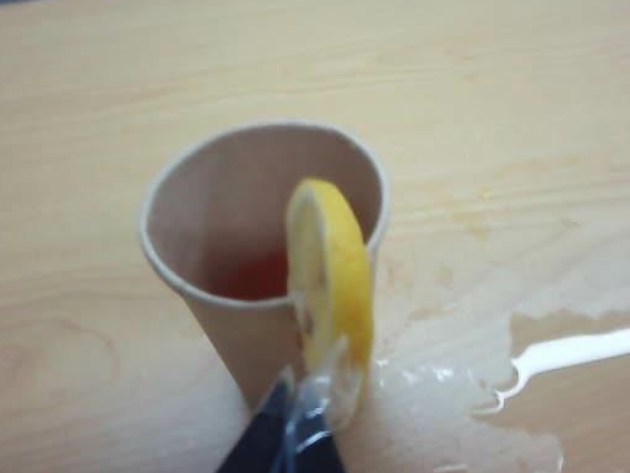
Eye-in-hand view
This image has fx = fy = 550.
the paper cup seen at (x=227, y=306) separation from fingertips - 4.6 cm
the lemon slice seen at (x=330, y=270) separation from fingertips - 2.7 cm
